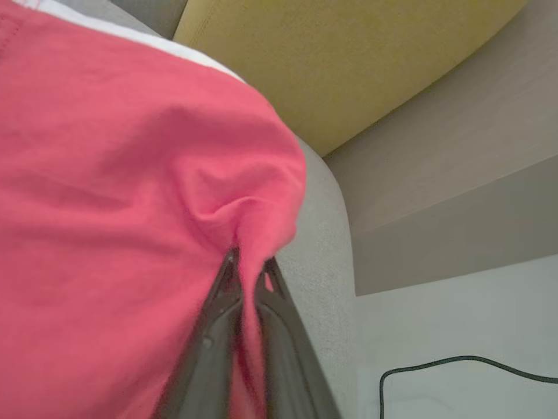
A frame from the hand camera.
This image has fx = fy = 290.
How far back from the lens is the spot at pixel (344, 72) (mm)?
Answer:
384 mm
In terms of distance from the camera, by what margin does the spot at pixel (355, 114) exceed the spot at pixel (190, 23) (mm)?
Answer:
75 mm
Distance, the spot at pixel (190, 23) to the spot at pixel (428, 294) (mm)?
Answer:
601 mm
